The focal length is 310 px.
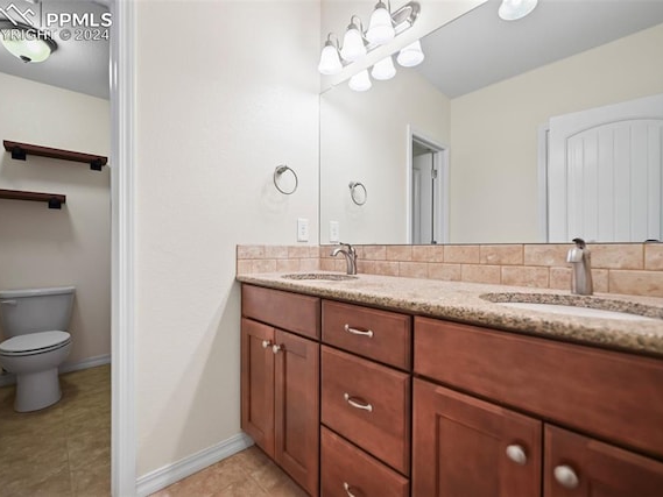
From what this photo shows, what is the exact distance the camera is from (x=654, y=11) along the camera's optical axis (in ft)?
2.97

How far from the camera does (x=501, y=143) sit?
1247mm

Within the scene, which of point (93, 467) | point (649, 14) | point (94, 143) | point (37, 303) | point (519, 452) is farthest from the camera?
point (94, 143)

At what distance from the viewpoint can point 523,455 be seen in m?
0.60

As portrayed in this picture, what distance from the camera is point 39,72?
7.83 ft

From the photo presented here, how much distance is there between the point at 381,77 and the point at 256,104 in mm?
682

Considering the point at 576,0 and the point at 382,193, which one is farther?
the point at 382,193

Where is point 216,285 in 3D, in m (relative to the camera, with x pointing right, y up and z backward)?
(-0.55, -0.18, -1.49)

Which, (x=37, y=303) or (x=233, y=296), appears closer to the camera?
(x=233, y=296)

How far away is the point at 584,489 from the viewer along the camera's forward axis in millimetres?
535

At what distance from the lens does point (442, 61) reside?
1413 millimetres

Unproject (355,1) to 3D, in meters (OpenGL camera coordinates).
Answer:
(0.14, 1.37, -1.72)

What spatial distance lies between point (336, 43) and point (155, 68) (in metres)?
1.00

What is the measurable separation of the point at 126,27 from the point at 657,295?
205cm

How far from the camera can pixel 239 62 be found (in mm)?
1586

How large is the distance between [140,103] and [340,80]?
3.51ft

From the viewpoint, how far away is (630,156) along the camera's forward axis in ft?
3.13

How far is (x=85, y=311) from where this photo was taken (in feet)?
8.83

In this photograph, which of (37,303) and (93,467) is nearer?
(93,467)

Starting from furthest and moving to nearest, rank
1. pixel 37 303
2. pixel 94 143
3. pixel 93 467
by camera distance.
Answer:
pixel 94 143
pixel 37 303
pixel 93 467

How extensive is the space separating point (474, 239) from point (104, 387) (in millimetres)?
2704

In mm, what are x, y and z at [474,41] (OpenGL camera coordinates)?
(613, 885, -1307)

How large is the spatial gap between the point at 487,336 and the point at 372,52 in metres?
1.61
